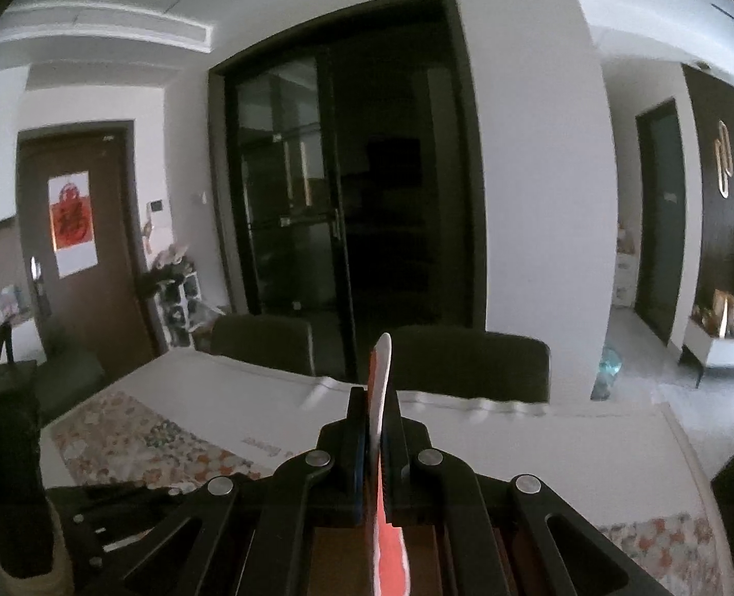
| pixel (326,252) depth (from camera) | 1724mm |
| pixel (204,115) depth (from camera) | 1644mm |
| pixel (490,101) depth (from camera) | 1064mm |
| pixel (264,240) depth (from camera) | 1874mm |
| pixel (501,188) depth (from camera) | 1172mm |
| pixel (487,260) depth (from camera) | 1289mm |
